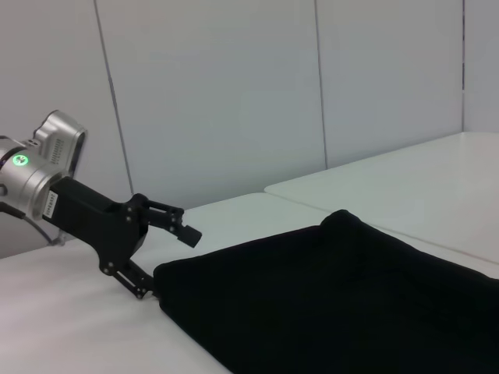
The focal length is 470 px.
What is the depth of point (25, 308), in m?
0.513
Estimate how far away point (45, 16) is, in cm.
71.3
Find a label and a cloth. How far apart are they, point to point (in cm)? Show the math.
Label: at (51, 202), depth ≈ 47.7 cm
Cloth: at (335, 296), depth ≈ 44.0 cm
Difference across the image ≈ 29.2 cm
Depth difference = 47.7 − 44.0 = 3.7 cm
Straight-line distance = √(difference across the image² + depth difference²) = √(29.2² + 3.7²) = 29.4 cm
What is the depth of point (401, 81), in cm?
105.0
